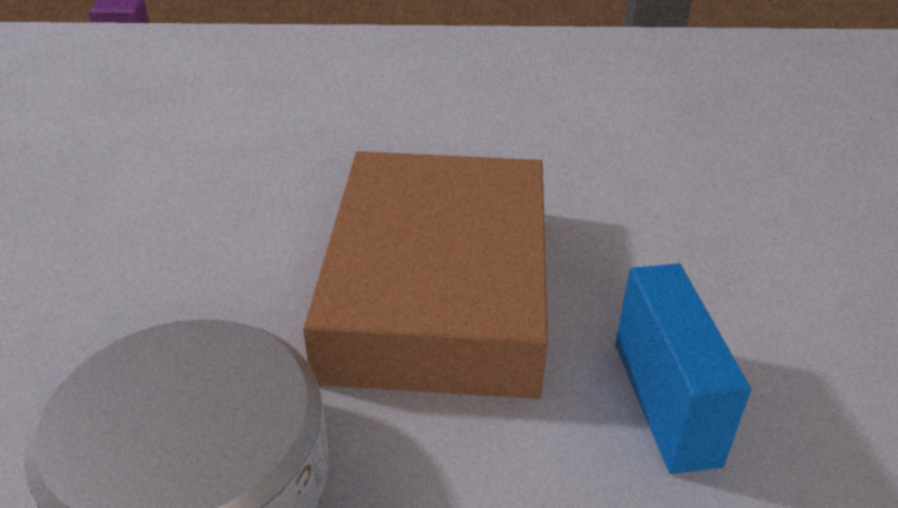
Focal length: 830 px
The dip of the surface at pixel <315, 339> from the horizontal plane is 90°.
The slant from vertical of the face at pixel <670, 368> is 0°.
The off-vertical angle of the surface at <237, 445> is 90°.
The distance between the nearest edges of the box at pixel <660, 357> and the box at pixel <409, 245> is 3 cm.
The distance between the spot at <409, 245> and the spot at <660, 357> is 10 cm.
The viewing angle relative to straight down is 51°.
